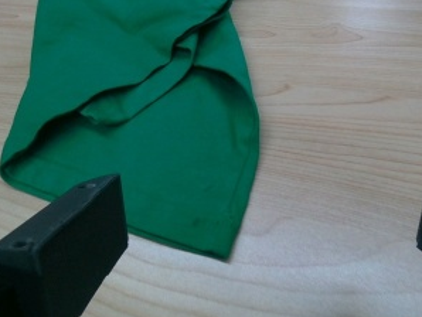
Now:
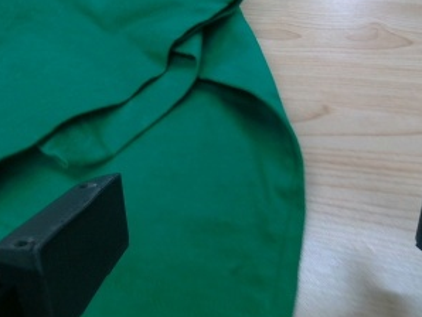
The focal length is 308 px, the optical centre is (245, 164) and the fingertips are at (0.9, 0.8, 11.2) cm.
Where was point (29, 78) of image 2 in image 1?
[72, 66]
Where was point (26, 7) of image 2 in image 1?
[72, 17]
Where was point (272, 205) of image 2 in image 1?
[236, 149]
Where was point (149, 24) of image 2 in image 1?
[159, 27]
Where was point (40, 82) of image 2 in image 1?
[80, 69]
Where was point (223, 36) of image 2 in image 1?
[214, 34]
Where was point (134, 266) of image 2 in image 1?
[139, 187]
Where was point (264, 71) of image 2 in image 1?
[241, 60]
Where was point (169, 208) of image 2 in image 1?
[165, 152]
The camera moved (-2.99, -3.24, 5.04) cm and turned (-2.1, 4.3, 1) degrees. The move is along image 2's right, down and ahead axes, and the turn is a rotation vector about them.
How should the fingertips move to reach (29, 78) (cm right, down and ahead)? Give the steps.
Same point in image 1: (72, 66)
Lens distortion: small
Corrected for the turn = (72, 66) rotated by (2.1, -4.3, -1) degrees = (36, 52)
Shift in y = 52 - 78 = -26 px
Pixels from centre = 52 - 164 = -112 px
Depth = (focal length × move down - pixels from centre × move ahead) / shift = (308 × (-3.24) - (-112) × 5.04) / (-26) = (-997.92 - (-564.48)) / (-26) = -433.44 / (-26) = 16.7 cm
Right of the camera = (x - centre x) × depth / focal length = (29 - 245) × 16.7 / 308 = -11.7 cm
Down from the camera = (y - centre y) × depth / focal length = (78 - 164) × 16.7 / 308 = -4.7 cm
Offset = (right, down, depth) - fingertips = (-11.7, -4.7, 16.7) - (0.9, 0.8, 11.2) = (-12.6, -5.5, 5.5) cm
If I closed now, would that point be between the fingertips? no
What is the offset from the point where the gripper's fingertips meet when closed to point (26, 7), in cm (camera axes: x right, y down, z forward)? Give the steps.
Same point in image 1: (72, 17)
Lens distortion: small
Corrected for the turn = (72, 17) rotated by (2.1, -4.3, -1) degrees = (34, -1)
Shift in x = 34 - 26 = 8 px, too small to triangulate
Estimated depth ≈ 20.5 cm
Right of the camera ≈ -14.7 cm
Down from the camera ≈ -10.6 cm
Offset = (right, down, depth) - fingertips = (-14.7, -10.6, 20.5) - (0.9, 0.8, 11.2) = (-15.6, -11.4, 9.3) cm
If I closed now, would that point be between the fingertips? no
